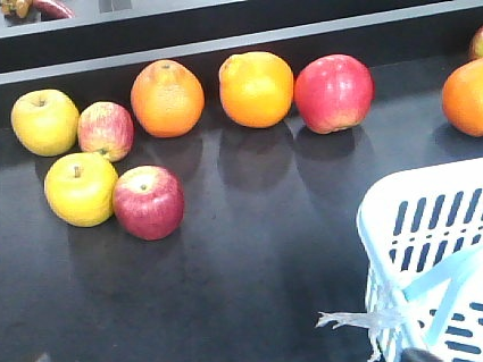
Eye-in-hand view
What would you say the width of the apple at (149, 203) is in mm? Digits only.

74

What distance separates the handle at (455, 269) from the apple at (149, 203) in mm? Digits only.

338

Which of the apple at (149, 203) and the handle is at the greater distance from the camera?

apple

